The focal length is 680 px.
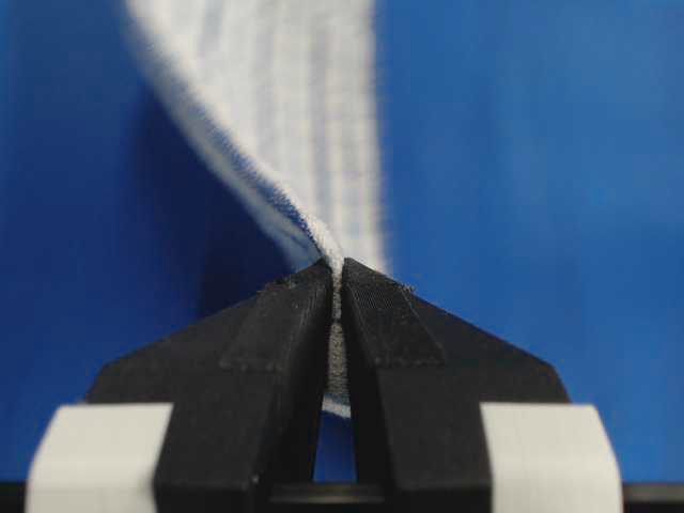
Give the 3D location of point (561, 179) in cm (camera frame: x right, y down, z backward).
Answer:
(11.0, -3.5, -32.4)

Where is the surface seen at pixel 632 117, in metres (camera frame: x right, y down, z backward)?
(0.153, -0.069, -0.344)

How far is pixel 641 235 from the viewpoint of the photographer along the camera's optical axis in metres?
0.325

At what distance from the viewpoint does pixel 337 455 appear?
264 millimetres

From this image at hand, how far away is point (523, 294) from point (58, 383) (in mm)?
196

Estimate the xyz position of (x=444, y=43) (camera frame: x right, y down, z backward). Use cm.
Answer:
(5.5, -10.2, -33.0)

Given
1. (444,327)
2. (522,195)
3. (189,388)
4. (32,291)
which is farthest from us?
(522,195)

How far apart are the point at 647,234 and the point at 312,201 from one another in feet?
0.542

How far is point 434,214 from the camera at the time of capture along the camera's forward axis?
0.304 meters

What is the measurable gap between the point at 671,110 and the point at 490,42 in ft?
0.339

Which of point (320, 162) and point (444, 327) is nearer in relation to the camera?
point (444, 327)

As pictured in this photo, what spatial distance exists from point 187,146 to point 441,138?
116 mm

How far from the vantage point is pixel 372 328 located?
0.109 meters

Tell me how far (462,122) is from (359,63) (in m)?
0.056

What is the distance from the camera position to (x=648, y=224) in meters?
0.327

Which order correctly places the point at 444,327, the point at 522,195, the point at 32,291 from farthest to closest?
the point at 522,195 > the point at 32,291 > the point at 444,327

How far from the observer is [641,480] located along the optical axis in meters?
0.288

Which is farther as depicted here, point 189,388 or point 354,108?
point 354,108

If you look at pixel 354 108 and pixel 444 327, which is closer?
pixel 444 327

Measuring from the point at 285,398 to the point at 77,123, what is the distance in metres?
0.219

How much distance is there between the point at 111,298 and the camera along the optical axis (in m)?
0.264

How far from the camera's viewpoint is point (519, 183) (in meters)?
0.318

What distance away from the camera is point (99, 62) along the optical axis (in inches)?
11.36
